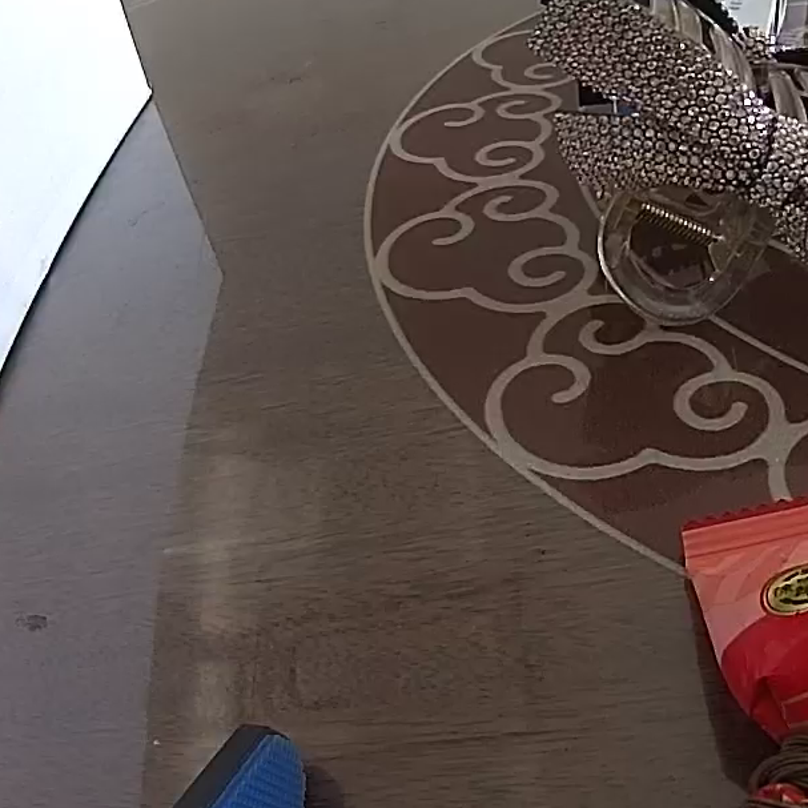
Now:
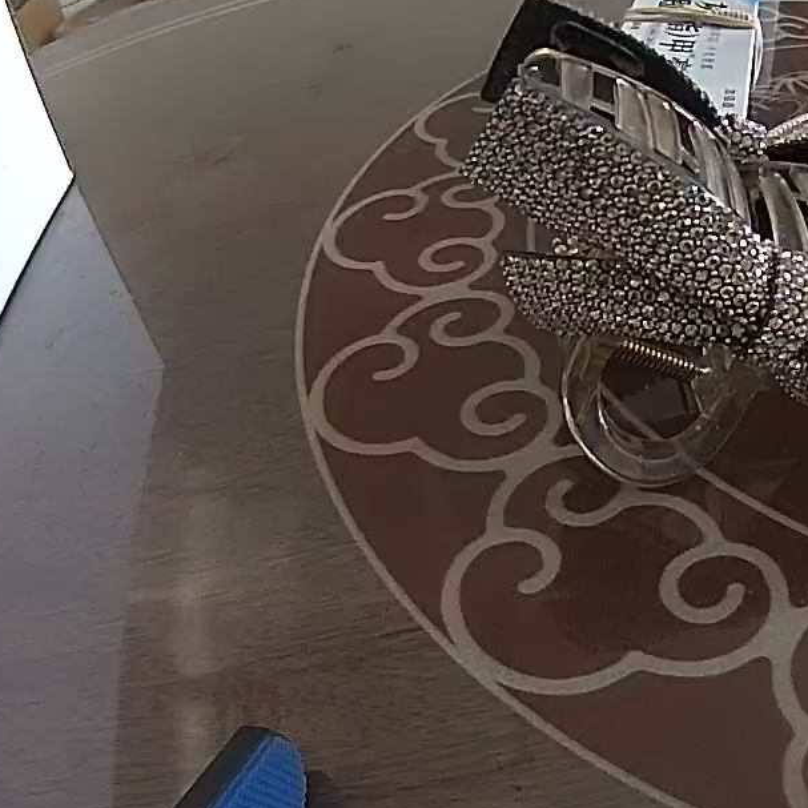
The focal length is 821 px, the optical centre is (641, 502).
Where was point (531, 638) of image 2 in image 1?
[561, 436]
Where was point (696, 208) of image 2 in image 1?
[710, 72]
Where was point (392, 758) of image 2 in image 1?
[432, 526]
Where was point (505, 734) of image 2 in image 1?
[533, 508]
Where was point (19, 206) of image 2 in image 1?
[108, 103]
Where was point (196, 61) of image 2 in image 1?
[265, 0]
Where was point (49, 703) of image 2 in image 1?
[120, 498]
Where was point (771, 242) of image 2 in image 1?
[772, 109]
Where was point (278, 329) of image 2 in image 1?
[349, 207]
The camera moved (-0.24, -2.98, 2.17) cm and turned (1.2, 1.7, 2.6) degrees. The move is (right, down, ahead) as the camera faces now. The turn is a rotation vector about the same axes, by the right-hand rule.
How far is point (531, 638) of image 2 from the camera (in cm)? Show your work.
Match in image 1: (561, 436)
Lens distortion: small
Corrected for the turn = (561, 436) rotated by (-1.2, -1.7, -2.6) degrees = (534, 457)
Parallax in y = 457 − 638 = -181 px
Pixels from centre = 457 − 502 = -45 px
Depth = (focal length × move down − pixels from centre × move ahead) / parallax = (821 × (-2.98) − (-45) × 2.17) / (-181) = (-2446.58 − (-97.65)) / (-181) = -2348.93 / (-181) = 13.0 cm
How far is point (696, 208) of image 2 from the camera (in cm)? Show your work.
Match in image 1: (710, 72)
Lens distortion: too large to triangulate
Depth by eye ≈ 10.0 cm
